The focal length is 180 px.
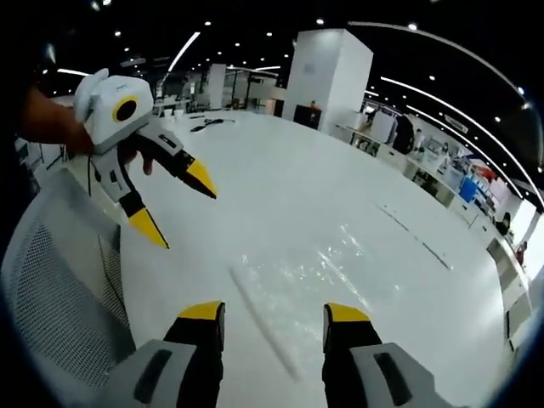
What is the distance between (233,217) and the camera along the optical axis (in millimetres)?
308

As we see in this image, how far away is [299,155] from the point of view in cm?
63.5

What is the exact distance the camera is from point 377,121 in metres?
1.835

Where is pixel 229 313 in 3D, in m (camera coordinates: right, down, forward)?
(-0.049, 0.108, 0.177)

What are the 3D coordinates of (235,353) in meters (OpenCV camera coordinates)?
(-0.039, 0.139, 0.142)

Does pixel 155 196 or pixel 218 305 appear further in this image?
pixel 155 196

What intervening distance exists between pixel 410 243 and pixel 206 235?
441 millimetres

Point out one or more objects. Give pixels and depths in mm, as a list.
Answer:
- bag (297,286): 222 mm

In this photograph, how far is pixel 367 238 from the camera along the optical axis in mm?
323

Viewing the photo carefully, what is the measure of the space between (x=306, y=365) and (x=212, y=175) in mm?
421

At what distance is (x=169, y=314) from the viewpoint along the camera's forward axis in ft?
0.515

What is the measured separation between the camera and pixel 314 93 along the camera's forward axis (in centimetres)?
218.1

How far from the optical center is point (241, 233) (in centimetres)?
28.0

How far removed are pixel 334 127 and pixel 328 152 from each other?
2090mm

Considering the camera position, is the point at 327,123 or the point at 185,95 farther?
the point at 185,95

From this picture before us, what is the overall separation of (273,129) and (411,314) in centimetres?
105.2

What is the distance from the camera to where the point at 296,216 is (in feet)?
1.114

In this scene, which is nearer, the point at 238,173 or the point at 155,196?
the point at 155,196
